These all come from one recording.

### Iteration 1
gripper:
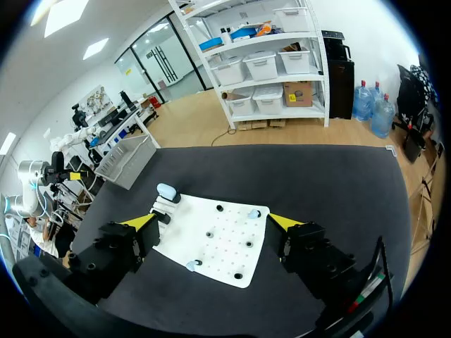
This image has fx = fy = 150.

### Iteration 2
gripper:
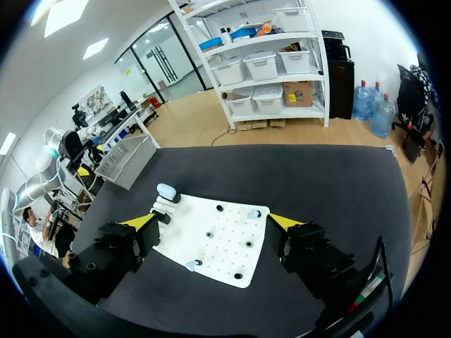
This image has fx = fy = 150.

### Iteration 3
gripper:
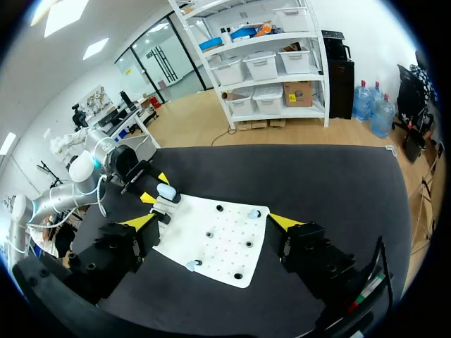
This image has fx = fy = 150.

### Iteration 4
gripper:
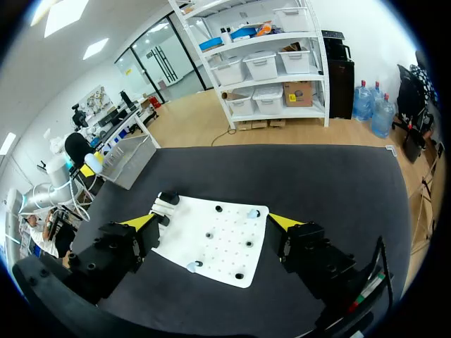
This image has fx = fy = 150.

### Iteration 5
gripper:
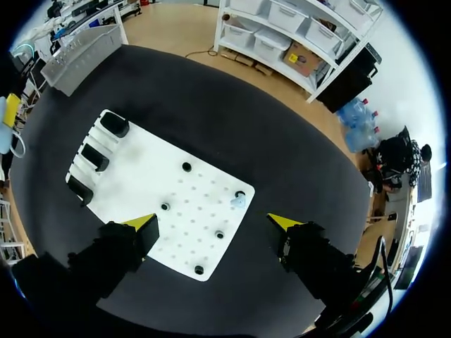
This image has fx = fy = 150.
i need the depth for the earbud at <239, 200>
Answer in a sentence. Relative to the camera, the earbud at <239, 200> sits at a depth of 16.8 cm.
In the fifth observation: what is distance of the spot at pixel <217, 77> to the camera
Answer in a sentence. From the lens, the spot at pixel <217, 77> is about 25.5 cm away.
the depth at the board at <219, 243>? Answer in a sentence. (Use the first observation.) From the lens, the board at <219, 243> is about 25.1 cm away.
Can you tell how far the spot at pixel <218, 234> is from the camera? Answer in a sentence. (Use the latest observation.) The z-distance from the camera to the spot at pixel <218, 234> is 17.8 cm.
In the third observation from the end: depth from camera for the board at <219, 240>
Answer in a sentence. Looking through the camera, the board at <219, 240> is about 25.5 cm away.
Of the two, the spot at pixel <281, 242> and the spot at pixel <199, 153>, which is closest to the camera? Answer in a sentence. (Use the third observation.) Looking at the spot at pixel <281, 242> and the spot at pixel <199, 153>, what sits nearer the lens is the spot at pixel <281, 242>.
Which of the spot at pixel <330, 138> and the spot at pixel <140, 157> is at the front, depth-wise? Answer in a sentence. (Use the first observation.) Of the spot at pixel <140, 157> and the spot at pixel <330, 138>, the one nearer the lens is the spot at pixel <140, 157>.
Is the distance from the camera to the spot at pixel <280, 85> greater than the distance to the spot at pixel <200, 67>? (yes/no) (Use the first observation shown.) No.
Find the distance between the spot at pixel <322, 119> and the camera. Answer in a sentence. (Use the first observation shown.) The distance between the lens and the spot at pixel <322, 119> is 133.3 cm.
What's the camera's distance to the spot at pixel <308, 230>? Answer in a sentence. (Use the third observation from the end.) The depth of the spot at pixel <308, 230> is 6.3 cm.
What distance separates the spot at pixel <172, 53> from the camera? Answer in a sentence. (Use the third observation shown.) The spot at pixel <172, 53> has a depth from the camera of 283.4 cm.
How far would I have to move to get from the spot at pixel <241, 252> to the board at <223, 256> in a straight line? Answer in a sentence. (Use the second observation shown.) The actual distance between the spot at pixel <241, 252> and the board at <223, 256> is close to 3.4 cm.
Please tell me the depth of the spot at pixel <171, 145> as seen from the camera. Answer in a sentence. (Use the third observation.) The distance from the camera to the spot at pixel <171, 145> is 221.4 cm.
